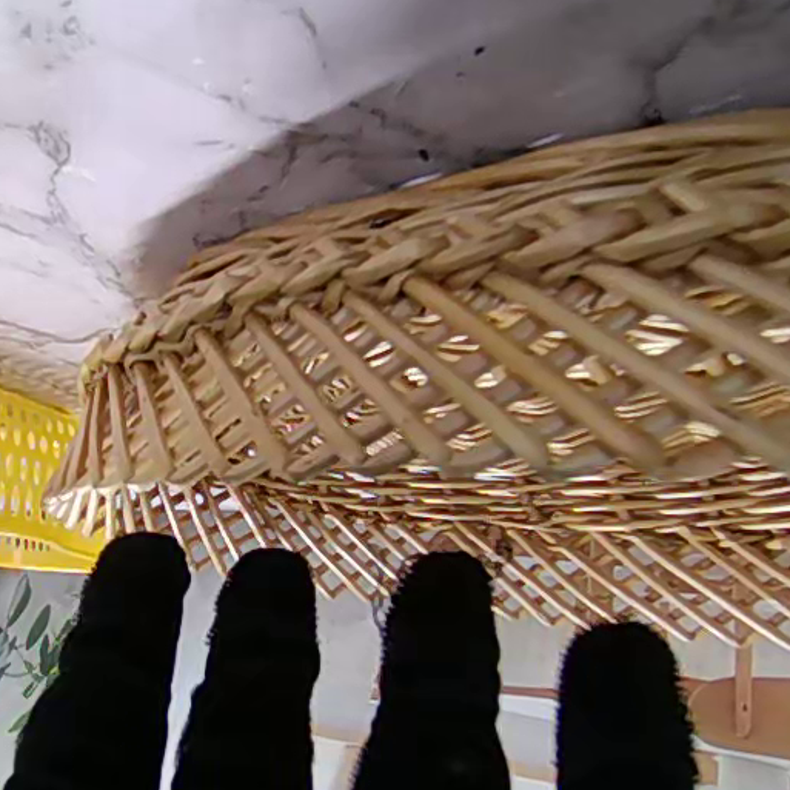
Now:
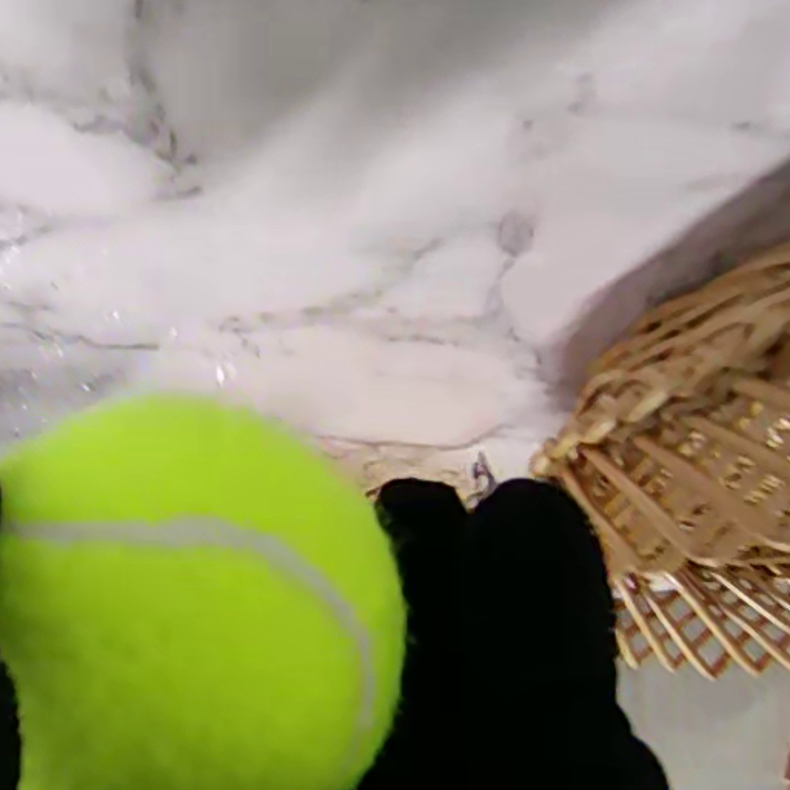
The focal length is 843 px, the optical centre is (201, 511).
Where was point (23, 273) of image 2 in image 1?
out of view
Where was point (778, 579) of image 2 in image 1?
[326, 516]
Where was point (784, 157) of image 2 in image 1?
[269, 138]
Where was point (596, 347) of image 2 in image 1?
[164, 274]
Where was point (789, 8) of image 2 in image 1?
out of view
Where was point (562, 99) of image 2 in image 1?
[51, 18]
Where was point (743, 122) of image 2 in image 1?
[223, 94]
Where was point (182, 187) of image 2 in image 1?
out of view
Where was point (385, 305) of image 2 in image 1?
out of view
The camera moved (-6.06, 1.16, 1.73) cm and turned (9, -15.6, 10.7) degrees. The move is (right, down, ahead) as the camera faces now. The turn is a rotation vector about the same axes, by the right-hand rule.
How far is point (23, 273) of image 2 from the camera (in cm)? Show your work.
Same point in image 1: out of view, so can't triangulate
Estimated depth ≈ 20.7 cm
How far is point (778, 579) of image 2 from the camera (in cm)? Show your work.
Same point in image 1: (326, 516)
Lens distortion: small
Corrected for the turn = (326, 516) rotated by (-9, 15.6, -10.7) degrees = (591, 607)
Shift in x = 591 - 778 = -187 px
Pixels from centre = 591 - 201 = 390 px
Depth = (focal length * move right - pixels from centre * move ahead) / shift = (843 * (-6.06) - 390 * 1.73) / (-187) = (-5108.58 - 674.7) / (-187) = -5783.28 / (-187) = 30.9 cm
